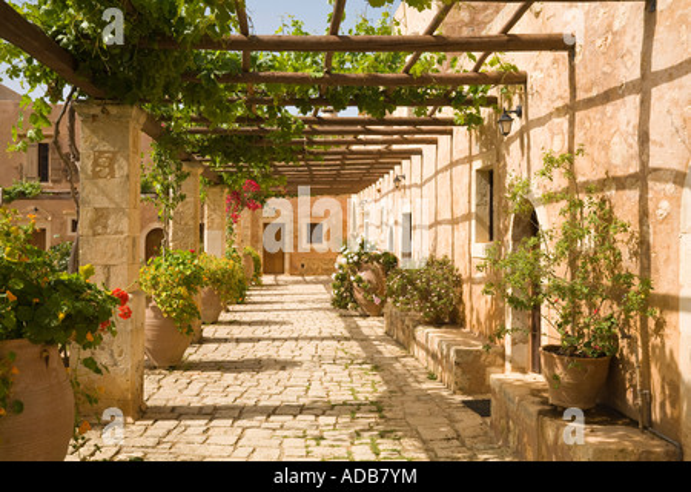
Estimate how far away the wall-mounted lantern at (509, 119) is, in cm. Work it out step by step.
Opposite edges: (521, 105), (500, 133)
True span ≈ 33.0 cm
Apparent span = √((521 − 500)² + (133 − 105)²) = 35 px
Focal length ≈ 610 px
Distance from the camera = focal length × true span / apparent span = 610 × 33.0 / 35 = 575.1 cm
